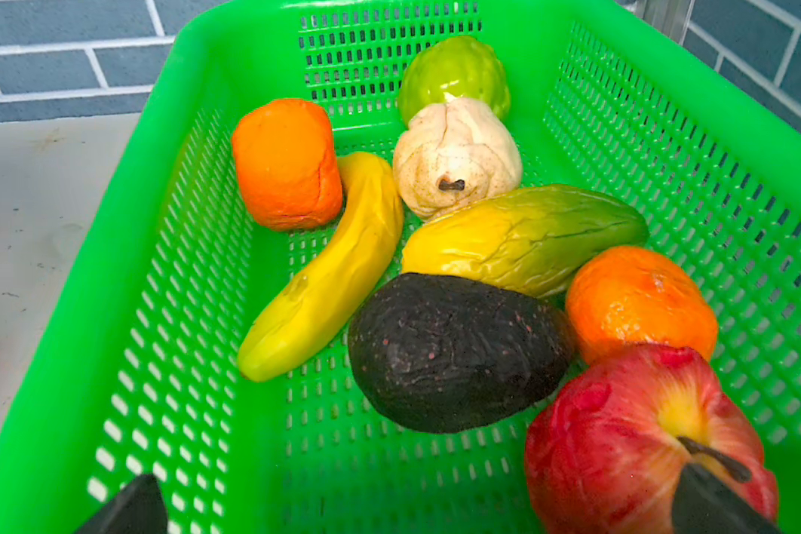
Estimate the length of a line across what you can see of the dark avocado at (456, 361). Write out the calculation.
Physical span ≈ 5.5 cm
Opposite edges: (439, 432), (477, 282)
Span in pixels = sqrt((477 - 439)^2 + (432 - 282)^2) = 155 px
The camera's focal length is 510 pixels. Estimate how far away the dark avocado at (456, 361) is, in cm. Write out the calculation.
Distance = focal length * physical span / span in pixels = 510 * 5.5 / 155 = 18.1 cm
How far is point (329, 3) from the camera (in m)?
0.345
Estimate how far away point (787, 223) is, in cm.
19.2
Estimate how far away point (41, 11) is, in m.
0.416
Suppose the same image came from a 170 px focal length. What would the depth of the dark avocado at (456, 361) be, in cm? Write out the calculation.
Distance = focal length * physical span / span in pixels = 170 * 5.5 / 155 = 6.0 cm
